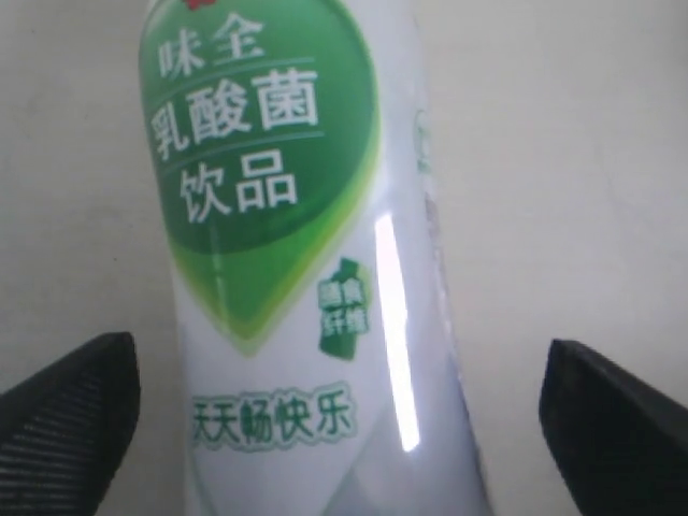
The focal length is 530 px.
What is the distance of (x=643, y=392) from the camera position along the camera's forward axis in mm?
93

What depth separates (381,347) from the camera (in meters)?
0.09

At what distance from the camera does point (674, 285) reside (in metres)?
0.16

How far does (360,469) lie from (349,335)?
2.0cm

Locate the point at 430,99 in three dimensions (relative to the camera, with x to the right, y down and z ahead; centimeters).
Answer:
(2.7, -4.1, 16.2)

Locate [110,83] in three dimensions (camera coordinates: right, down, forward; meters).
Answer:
(-0.064, -0.042, 0.148)

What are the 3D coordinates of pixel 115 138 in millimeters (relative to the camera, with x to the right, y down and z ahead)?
(-62, -26, 145)

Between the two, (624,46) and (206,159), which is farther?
(624,46)

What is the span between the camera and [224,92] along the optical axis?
9.1 centimetres

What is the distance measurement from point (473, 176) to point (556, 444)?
0.258 feet

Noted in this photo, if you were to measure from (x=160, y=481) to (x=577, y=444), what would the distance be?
0.10 m

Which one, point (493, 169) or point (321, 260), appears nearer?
point (321, 260)

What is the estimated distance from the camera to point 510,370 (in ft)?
0.49

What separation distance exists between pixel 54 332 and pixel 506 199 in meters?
0.13

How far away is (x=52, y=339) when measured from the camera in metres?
0.13

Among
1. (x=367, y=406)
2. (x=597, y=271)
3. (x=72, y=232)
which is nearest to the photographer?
(x=367, y=406)

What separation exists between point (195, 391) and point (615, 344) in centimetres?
12.4

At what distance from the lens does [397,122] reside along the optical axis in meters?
0.10

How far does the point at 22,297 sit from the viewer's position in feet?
0.44

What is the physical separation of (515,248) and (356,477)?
96mm

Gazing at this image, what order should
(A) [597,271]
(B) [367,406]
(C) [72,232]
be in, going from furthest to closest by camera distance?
(A) [597,271]
(C) [72,232]
(B) [367,406]

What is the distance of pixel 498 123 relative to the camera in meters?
0.16

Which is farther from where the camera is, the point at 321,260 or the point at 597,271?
the point at 597,271
